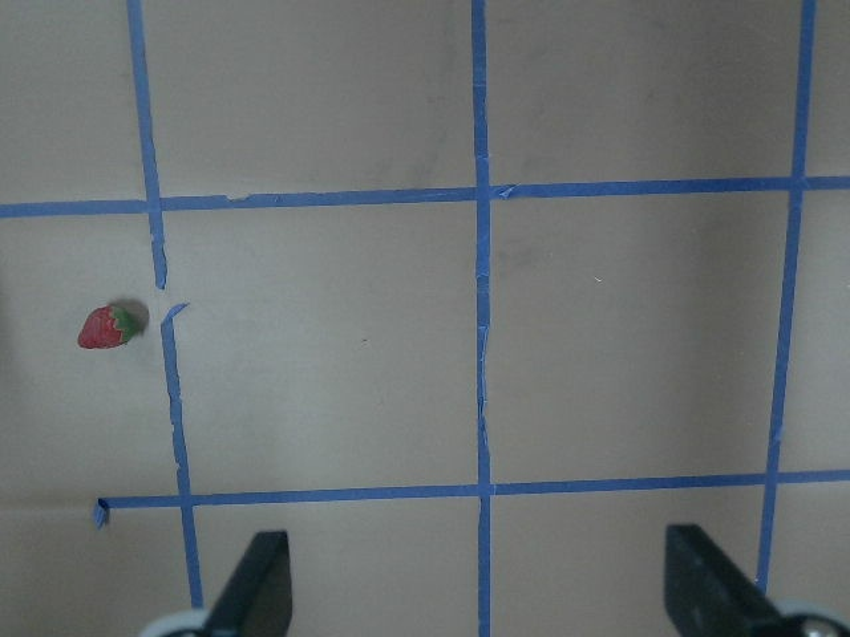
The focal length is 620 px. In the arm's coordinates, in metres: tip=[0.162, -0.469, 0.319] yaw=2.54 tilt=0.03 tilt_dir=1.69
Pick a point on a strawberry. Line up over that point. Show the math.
Strawberry: at (108, 328)
Going straight down, the gripper lands at: (437, 341)
Offset right in the image ≈ -0.239 m
Offset up in the image ≈ 0.021 m
Image right, in the arm's axes = (cos(yaw), sin(yaw)) = (cos(2.54), sin(2.54)) = (-0.824, 0.566)
Image up, in the arm's axes = (-sin(yaw), cos(yaw)) = (-0.566, -0.824)
Move = offset right · image right + offset up · image up = -0.239 · (-0.824, 0.566) + 0.021 · (-0.566, -0.824) = (0.185, -0.153) m
Goal = tip + move = (0.162, -0.469) + (0.185, -0.153) = (0.347, -0.622) m
Length of the move = √(0.185² + (-0.153)²) = 0.240 m
Already lined up (within 0.02 m)? 0.240 ≥ 0.02, so no
